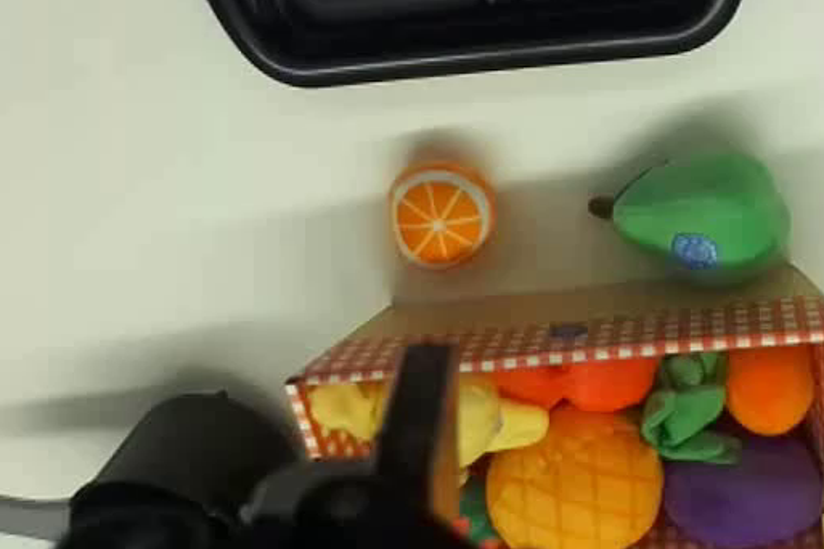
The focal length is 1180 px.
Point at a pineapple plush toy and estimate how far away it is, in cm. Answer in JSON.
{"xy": [575, 485], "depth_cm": 59.2}
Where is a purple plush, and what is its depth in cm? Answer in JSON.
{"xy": [739, 506], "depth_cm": 60.4}
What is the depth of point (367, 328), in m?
0.621
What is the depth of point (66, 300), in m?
0.671
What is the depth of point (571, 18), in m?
0.549
